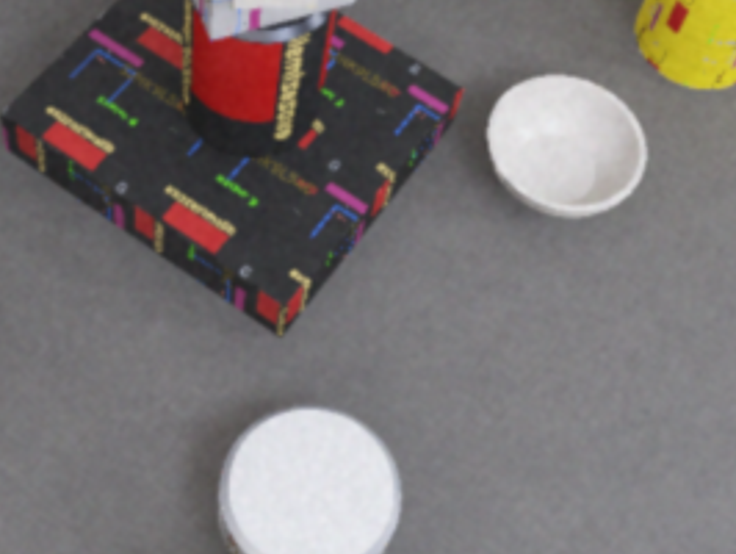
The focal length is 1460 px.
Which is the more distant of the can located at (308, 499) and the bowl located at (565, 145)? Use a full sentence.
Ranking the can located at (308, 499) and the bowl located at (565, 145) by depth, the farther comes out as the bowl.
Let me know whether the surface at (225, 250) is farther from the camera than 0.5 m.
yes
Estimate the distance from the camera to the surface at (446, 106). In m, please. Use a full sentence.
The estimated depth of the surface at (446, 106) from the camera is 0.794 m.
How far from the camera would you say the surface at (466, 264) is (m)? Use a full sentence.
The surface at (466, 264) appears at a camera distance of 0.793 m.
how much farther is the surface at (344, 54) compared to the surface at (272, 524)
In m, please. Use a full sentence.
The depth offset of the surface at (344, 54) relative to the surface at (272, 524) is 0.123 m.
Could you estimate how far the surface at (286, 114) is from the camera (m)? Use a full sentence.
In camera coordinates, the surface at (286, 114) has a depth of 0.730 m.
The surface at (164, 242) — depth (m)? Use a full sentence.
The camera sees the surface at (164, 242) at a depth of 0.755 m.
